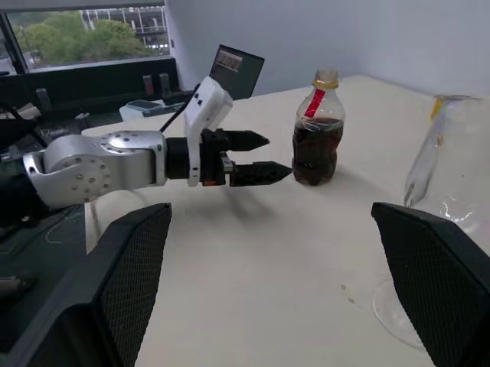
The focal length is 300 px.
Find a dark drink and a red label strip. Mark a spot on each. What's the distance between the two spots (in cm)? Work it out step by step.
Dark drink: pixel (315, 147), depth ≈ 37.7 cm
Red label strip: pixel (314, 106), depth ≈ 35.9 cm
Offset in the image plane ≈ 4.7 cm
Depth offset = 37.7 - 35.9 = 1.8 cm
Total distance = √(offset in the image plane² + depth offset²) = √(4.7² + 1.8²) = 5.0 cm
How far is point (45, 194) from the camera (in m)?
0.28
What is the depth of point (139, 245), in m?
0.07
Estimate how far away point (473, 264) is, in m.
0.06
